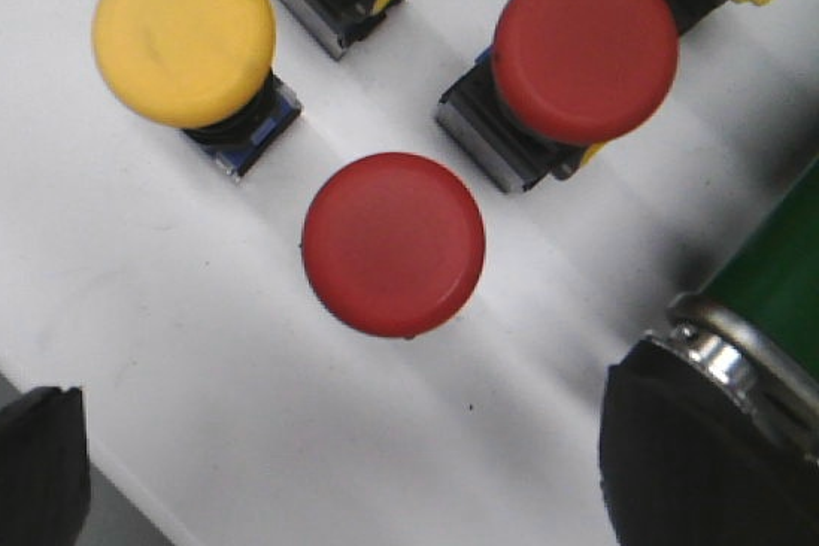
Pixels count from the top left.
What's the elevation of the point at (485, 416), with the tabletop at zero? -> 0.0 cm
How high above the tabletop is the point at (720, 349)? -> 6.8 cm
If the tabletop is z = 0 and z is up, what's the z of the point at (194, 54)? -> 7.4 cm
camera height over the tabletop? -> 22.4 cm
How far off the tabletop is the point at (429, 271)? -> 7.6 cm
